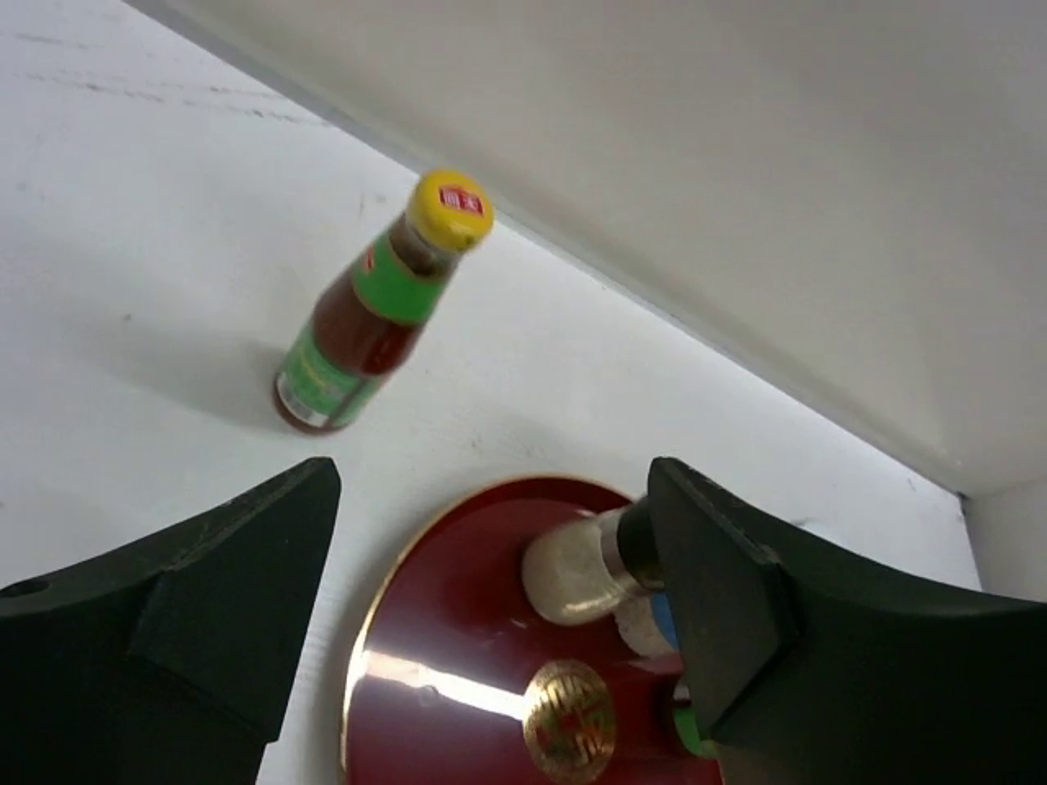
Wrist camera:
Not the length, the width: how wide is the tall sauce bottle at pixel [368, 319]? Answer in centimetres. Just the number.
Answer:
4
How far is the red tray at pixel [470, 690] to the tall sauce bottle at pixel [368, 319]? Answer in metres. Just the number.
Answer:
0.22
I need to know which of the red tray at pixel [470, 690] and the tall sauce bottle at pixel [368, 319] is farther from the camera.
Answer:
red tray
